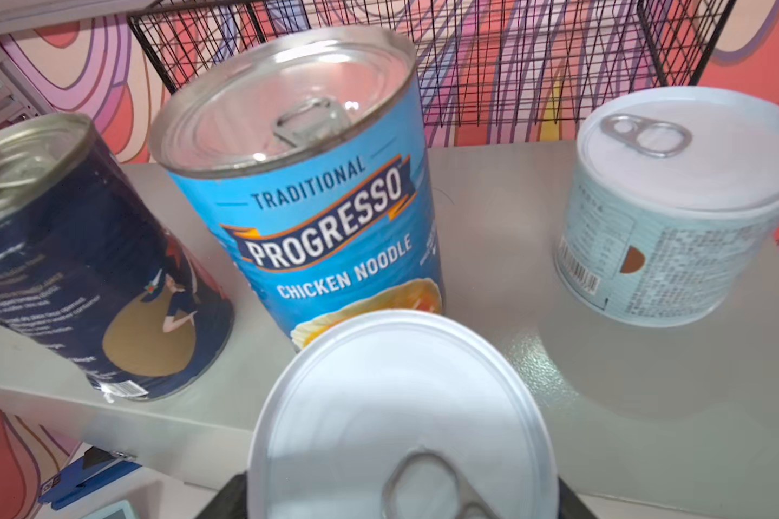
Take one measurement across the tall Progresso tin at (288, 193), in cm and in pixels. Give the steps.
Actual size ≈ 7.1 cm
Opposite edges: (200, 217), (427, 157)
Size in pixels = √((427 - 200)² + (217 - 157)²) = 235 px
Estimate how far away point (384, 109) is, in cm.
9.4
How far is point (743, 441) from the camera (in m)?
0.13
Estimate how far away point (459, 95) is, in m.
0.42
